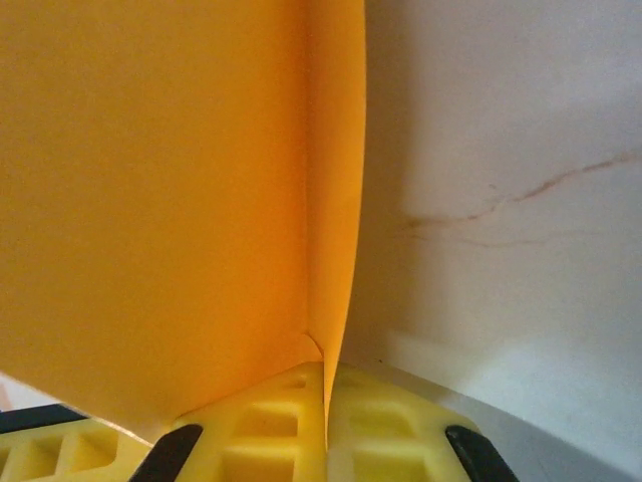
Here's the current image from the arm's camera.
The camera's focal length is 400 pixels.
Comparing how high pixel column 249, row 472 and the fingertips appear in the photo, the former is lower.
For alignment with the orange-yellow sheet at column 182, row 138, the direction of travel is left.
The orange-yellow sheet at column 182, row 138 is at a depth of 6.5 cm.
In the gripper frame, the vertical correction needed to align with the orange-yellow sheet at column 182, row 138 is 5.8 cm up.
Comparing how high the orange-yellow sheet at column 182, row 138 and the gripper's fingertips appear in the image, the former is higher.
